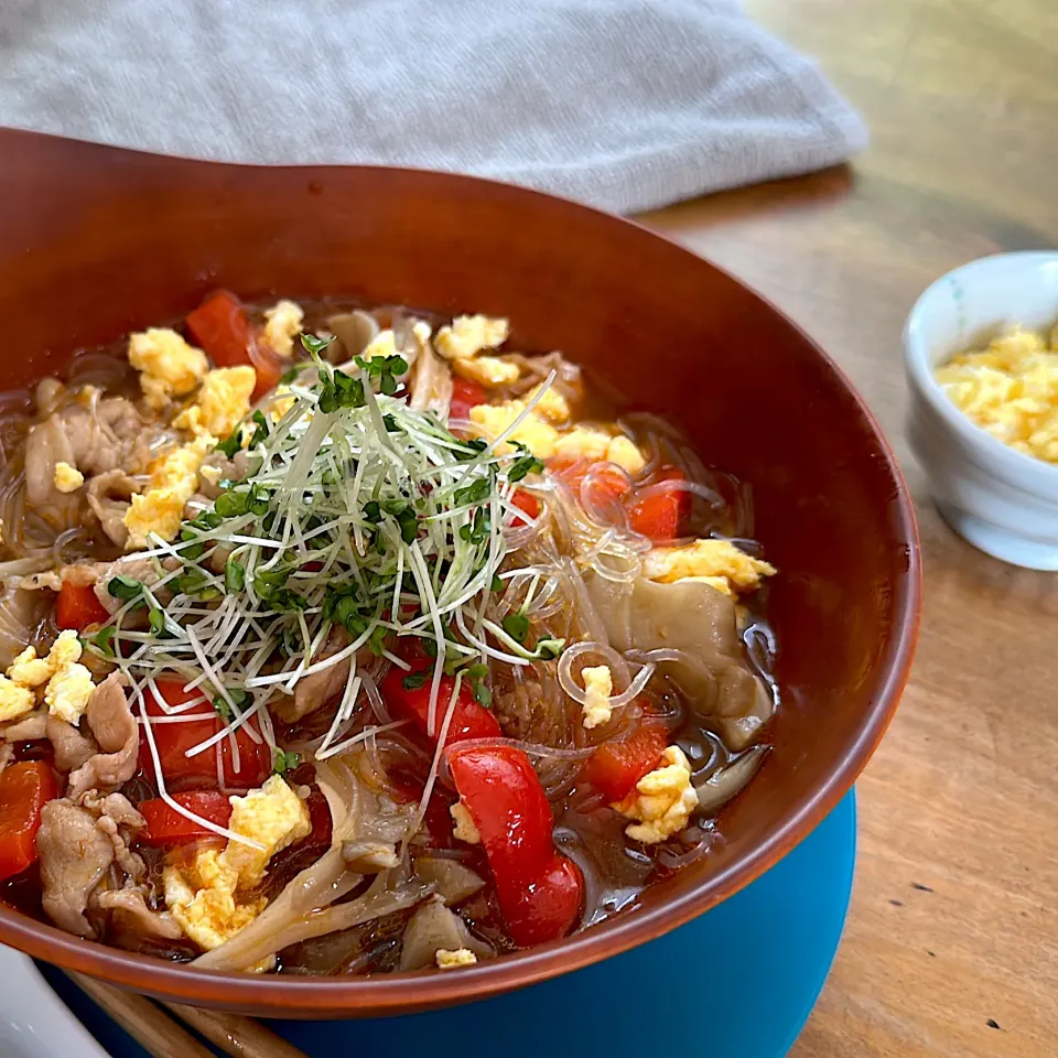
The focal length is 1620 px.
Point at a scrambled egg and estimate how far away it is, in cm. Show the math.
Pixel: (235, 867)
Opposite edges: (184, 931), (292, 790)
Apparent size = √((292 - 184)² + (931 - 790)²) = 178 px
Physical size ≈ 3.3 cm
Distance from the camera = focal length × physical size / apparent size = 1620 × 3.3 / 178 = 30.0 cm
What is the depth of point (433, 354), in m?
0.398
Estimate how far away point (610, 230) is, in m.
0.375
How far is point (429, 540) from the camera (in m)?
0.326
